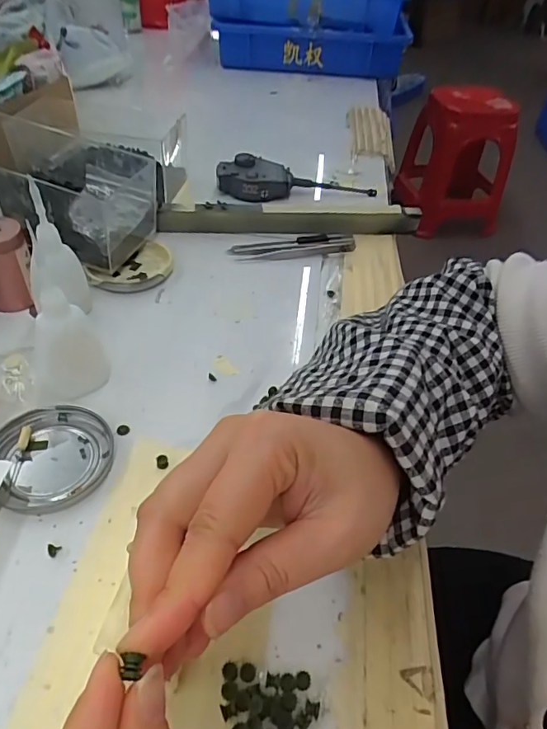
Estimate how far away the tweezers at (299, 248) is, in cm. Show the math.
Edges: (228, 254), (355, 241)
Actual size across the view ≈ 13.1 cm
Size in the image = √((355 − 228)² + (254 − 241)²) = 128 px
Focal length ≈ 500 px
Distance from the camera = focal length × actual size ÷ size in the image = 500 × 13.1 ÷ 128 = 51.2 cm
